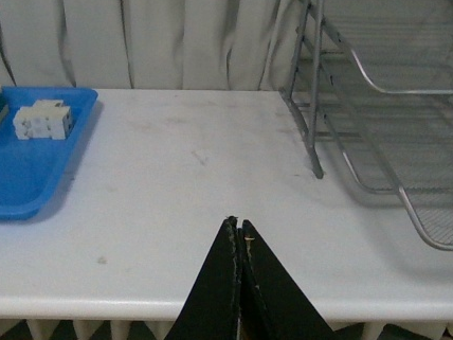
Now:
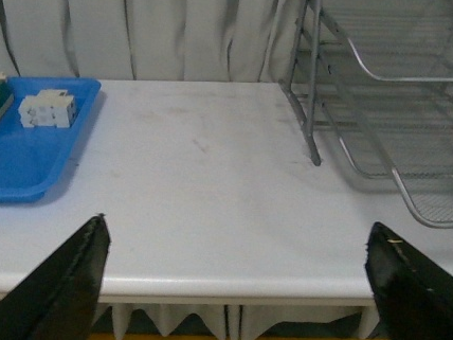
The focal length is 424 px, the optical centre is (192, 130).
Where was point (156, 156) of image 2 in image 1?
[154, 169]
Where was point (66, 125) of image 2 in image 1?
[61, 137]
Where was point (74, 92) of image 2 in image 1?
[70, 103]
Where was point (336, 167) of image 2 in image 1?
[338, 180]
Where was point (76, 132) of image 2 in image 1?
[72, 145]
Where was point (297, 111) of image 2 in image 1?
[299, 121]
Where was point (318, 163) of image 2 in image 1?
[320, 176]
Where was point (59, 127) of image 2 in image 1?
[55, 139]
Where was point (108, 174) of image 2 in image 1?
[105, 188]
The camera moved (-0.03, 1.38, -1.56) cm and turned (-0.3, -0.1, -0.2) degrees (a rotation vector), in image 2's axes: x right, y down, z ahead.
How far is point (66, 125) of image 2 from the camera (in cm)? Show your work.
Same point in image 1: (61, 137)
Lens distortion: small
Corrected for the turn = (61, 137) rotated by (0.3, 0.1, 0.2) degrees = (62, 134)
Parallax in y = 134 - 125 = 9 px, too small to triangulate
Depth by eye ≈ 65.8 cm
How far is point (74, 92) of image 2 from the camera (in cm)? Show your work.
Same point in image 1: (70, 103)
Lens distortion: small
Corrected for the turn = (70, 103) rotated by (0.3, 0.1, 0.2) degrees = (71, 100)
Parallax in y = 100 - 92 = 8 px, too small to triangulate
Depth by eye ≈ 74.2 cm
